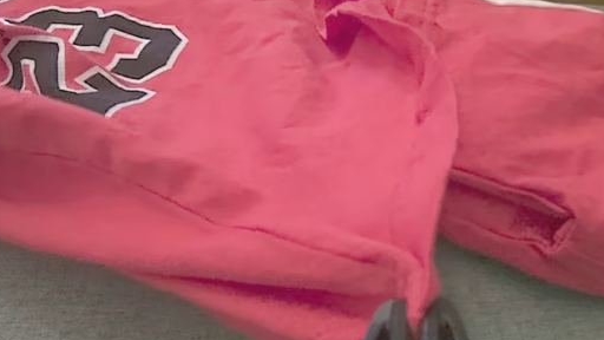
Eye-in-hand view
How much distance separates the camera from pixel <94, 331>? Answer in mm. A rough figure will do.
190 mm

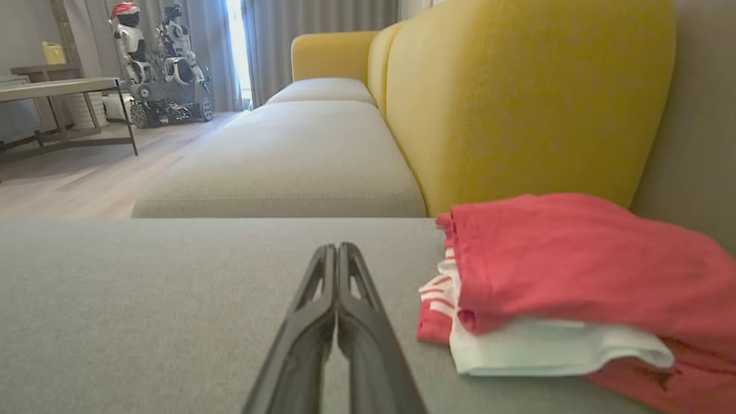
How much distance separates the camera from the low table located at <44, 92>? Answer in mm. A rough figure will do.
1679 mm

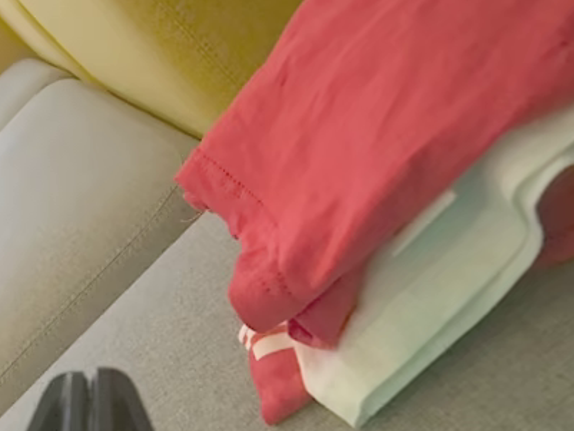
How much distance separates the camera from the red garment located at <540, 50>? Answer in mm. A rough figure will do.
212 mm

